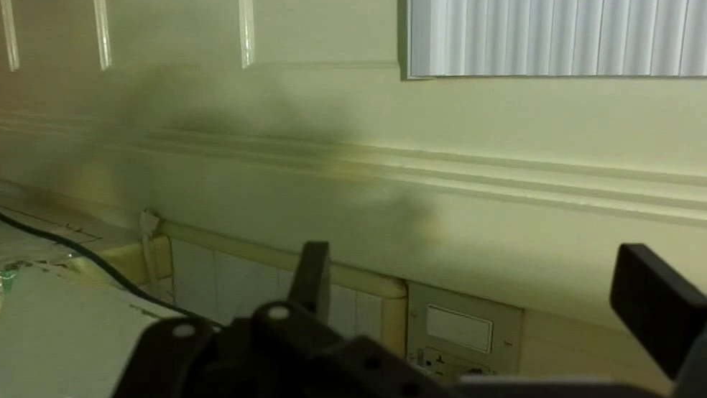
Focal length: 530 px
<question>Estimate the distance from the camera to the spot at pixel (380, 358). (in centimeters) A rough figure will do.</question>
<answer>9 centimeters</answer>
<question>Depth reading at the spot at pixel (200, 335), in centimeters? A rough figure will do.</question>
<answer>11 centimeters</answer>
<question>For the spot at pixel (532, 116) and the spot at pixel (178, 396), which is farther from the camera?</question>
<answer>The spot at pixel (532, 116)</answer>
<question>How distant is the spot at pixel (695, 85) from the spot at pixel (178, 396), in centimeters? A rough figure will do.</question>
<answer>44 centimeters</answer>
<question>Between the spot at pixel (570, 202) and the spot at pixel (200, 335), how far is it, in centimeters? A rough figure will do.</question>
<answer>38 centimeters</answer>
